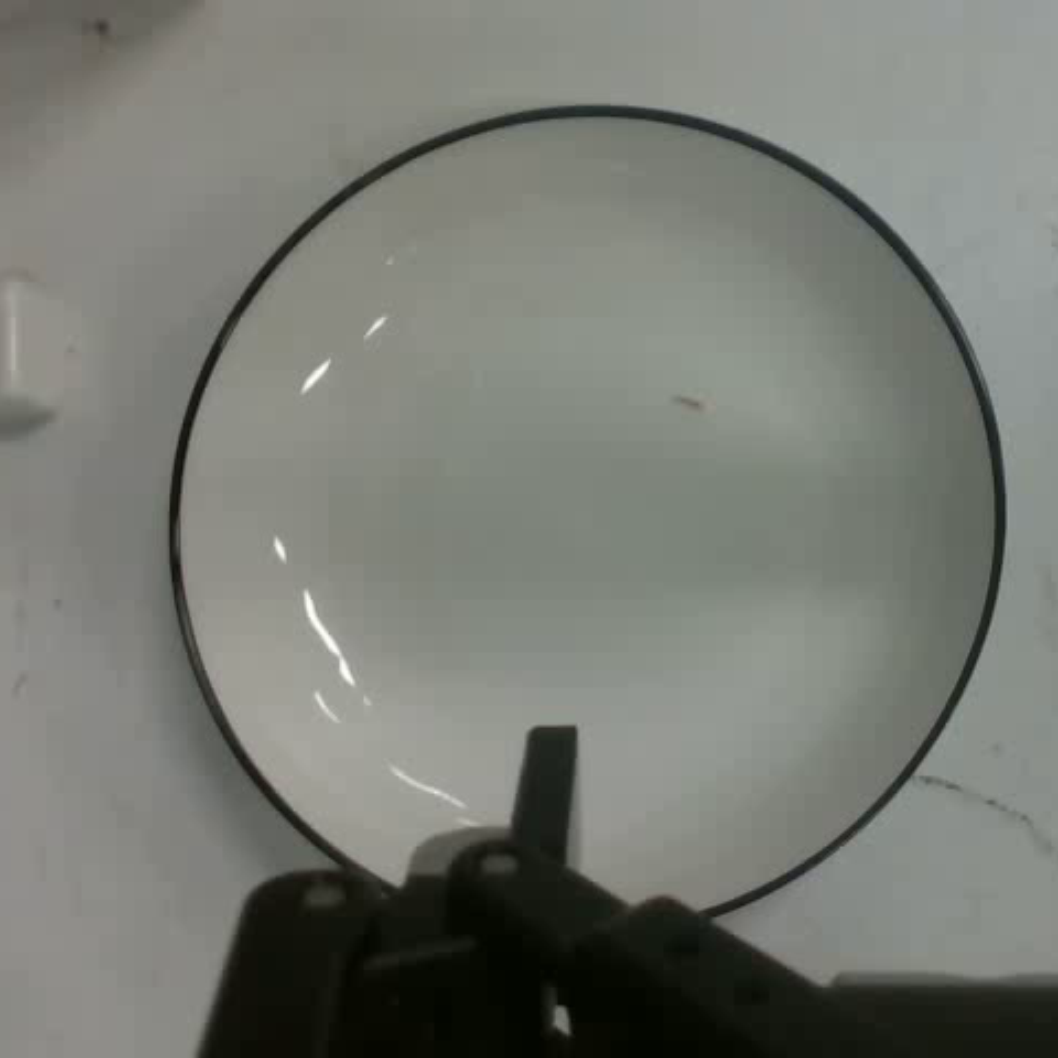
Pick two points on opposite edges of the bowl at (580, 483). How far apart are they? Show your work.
Actual size: about 18.7 cm
Edges: (176, 454), (1002, 548)
Apparent size = sqrt((1002 - 176)^2 + (548 - 454)^2) = 831 px
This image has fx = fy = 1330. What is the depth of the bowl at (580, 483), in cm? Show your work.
Distance from the camera = focal length * actual size / apparent size = 1330 * 18.7 / 831 = 29.9 cm
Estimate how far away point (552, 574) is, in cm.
31.6
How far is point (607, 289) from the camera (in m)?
0.319
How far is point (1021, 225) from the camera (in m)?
0.322
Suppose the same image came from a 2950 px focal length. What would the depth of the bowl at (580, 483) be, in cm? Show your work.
Distance from the camera = focal length * actual size / apparent size = 2950 * 18.7 / 831 = 66.4 cm
